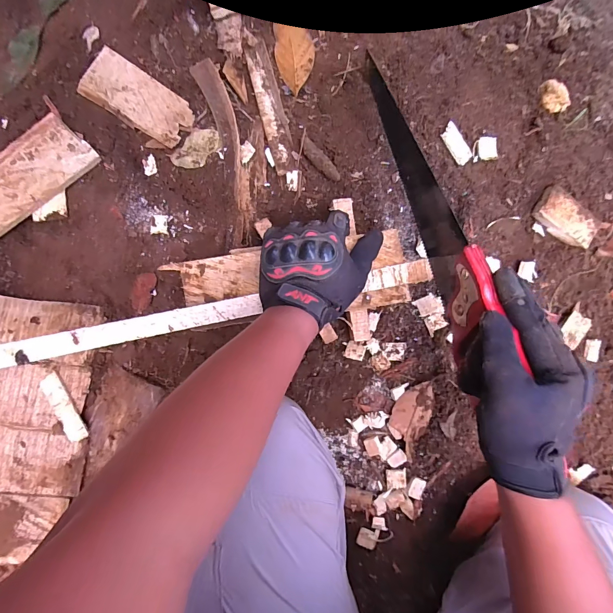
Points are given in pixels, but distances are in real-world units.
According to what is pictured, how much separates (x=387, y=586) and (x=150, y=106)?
750mm

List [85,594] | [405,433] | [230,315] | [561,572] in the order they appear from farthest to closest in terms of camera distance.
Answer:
[405,433] > [230,315] > [561,572] > [85,594]

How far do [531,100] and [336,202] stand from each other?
0.344 m

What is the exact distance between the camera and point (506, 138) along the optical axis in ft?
1.693

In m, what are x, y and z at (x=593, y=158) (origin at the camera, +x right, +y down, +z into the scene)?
(0.436, -0.224, 0.534)

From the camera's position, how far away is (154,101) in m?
0.504

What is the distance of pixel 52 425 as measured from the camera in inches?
19.12

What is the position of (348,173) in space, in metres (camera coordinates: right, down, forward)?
(0.060, -0.188, 0.494)

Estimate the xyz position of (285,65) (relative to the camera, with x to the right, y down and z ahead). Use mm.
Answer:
(-30, -348, 507)

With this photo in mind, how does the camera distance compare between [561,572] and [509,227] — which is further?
[509,227]

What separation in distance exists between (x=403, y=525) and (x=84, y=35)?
2.751ft

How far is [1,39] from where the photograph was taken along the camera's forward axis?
514 mm

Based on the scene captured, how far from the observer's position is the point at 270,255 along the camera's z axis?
0.393 m

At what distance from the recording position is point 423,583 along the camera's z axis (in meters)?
0.486

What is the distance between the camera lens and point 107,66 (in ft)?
1.664

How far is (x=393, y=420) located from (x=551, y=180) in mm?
412

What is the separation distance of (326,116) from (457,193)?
21.6cm

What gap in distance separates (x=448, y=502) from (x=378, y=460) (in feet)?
0.385

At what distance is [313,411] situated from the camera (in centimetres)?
50.4

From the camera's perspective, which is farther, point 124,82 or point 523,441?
point 124,82

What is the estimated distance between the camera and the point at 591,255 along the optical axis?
512 mm

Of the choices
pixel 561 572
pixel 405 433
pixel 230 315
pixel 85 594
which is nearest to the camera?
pixel 85 594

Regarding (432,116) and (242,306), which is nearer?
(242,306)
